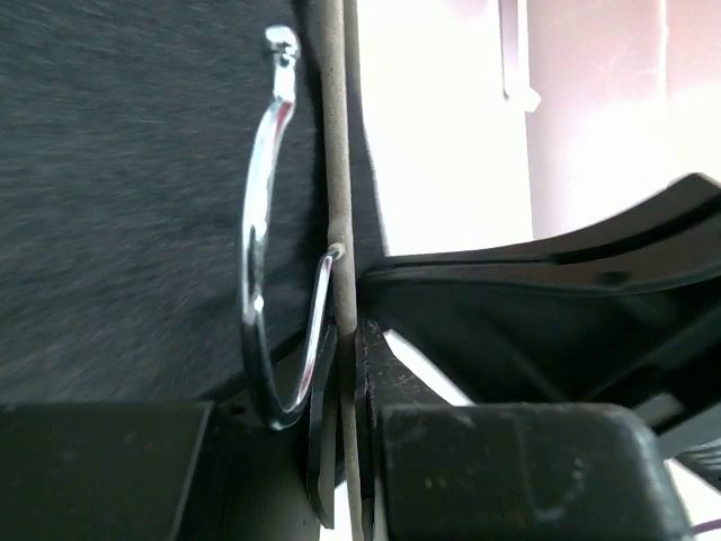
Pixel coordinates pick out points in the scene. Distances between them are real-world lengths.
The spot at 190,319 lies at a distance from the spot at 455,170 of about 26.1 cm.
The distance from the camera to the spot at 190,319 is 10.5 cm.
The distance from the camera to the spot at 446,361 is 15.9 cm.
Between the spot at 272,209 and the spot at 181,121, the lens is nearest to the spot at 181,121.
Depth comparison of the spot at 597,367 and the spot at 455,170: the farther is the spot at 455,170.
The real-world distance between the spot at 272,209 and the spot at 597,367 is approximately 11.5 cm.
